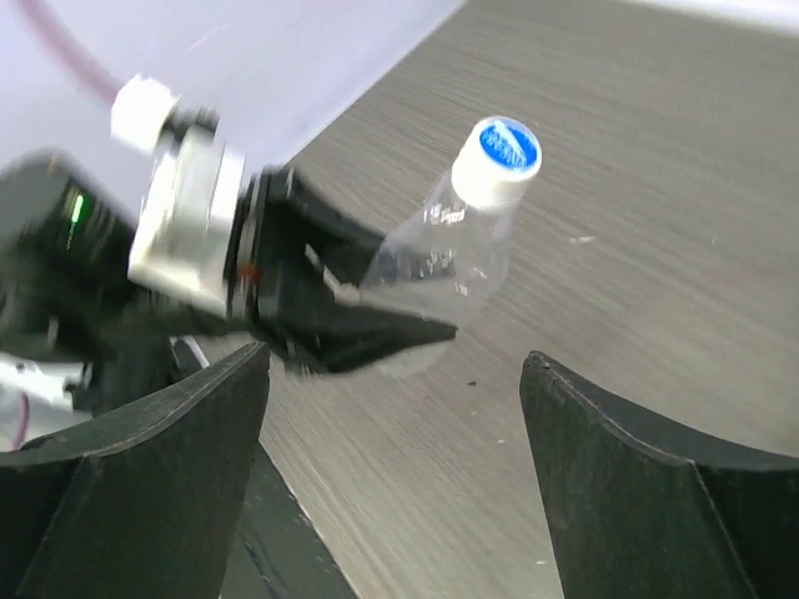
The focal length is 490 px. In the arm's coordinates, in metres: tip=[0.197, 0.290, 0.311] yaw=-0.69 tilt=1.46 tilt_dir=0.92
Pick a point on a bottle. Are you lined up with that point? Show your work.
Bottle: pixel (440, 265)
Spot straight below the gripper: (527, 515)
Gap right in the picture ~ 0.005 m, ignoring height (the point only appears left of the landing spot because of the viewpoint)
Gap up in the picture ~ 0.066 m
Picture right, in the arm's axes = (cos(yaw), sin(yaw)) = (cos(-0.69), sin(-0.69)) = (0.771, -0.637)
Picture up, in the arm's axes = (-sin(yaw), cos(yaw)) = (0.637, 0.771)
Move = gap right * picture right + gap up * picture up = 0.005 * (0.771, -0.637) + 0.066 * (0.637, 0.771) = (0.046, 0.048) m
Target = tip + move = (0.197, 0.290) + (0.046, 0.048) = (0.243, 0.338) m
Length of the move = sqrt(0.046**2 + 0.048**2) = 0.066 m
Lined up (within 0.02 m)? 0.066 >= 0.02, so no
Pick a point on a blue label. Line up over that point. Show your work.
Blue label: pixel (508, 142)
Spot straight below the gripper: (527, 515)
Gap right in the picture ~ 0.046 m, ignoring height (the point only appears left of the landing spot because of the viewpoint)
Gap up in the picture ~ 0.083 m
Picture right, in the arm's axes = (cos(yaw), sin(yaw)) = (cos(-0.69), sin(-0.69)) = (0.771, -0.637)
Picture up, in the arm's axes = (-sin(yaw), cos(yaw)) = (0.637, 0.771)
Move = gap right * picture right + gap up * picture up = 0.046 * (0.771, -0.637) + 0.083 * (0.637, 0.771) = (0.088, 0.035) m
Target = tip + move = (0.197, 0.290) + (0.088, 0.035) = (0.285, 0.325) m
Length of the move = sqrt(0.088**2 + 0.035**2) = 0.095 m
Lined up before the move (within 0.02 m)? 0.095 >= 0.02, so no
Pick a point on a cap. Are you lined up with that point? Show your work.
Cap: pixel (495, 167)
Spot straight below the gripper: (527, 515)
Gap right in the picture ~ 0.039 m, ignoring height (the point only appears left of the landing spot because of the viewpoint)
Gap up in the picture ~ 0.072 m
Picture right, in the arm's axes = (cos(yaw), sin(yaw)) = (cos(-0.69), sin(-0.69)) = (0.771, -0.637)
Picture up, in the arm's axes = (-sin(yaw), cos(yaw)) = (0.637, 0.771)
Move = gap right * picture right + gap up * picture up = 0.039 * (0.771, -0.637) + 0.072 * (0.637, 0.771) = (0.076, 0.031) m
Target = tip + move = (0.197, 0.290) + (0.076, 0.031) = (0.273, 0.321) m
Length of the move = sqrt(0.076**2 + 0.031**2) = 0.082 m
Lined up (within 0.02 m)? 0.082 >= 0.02, so no
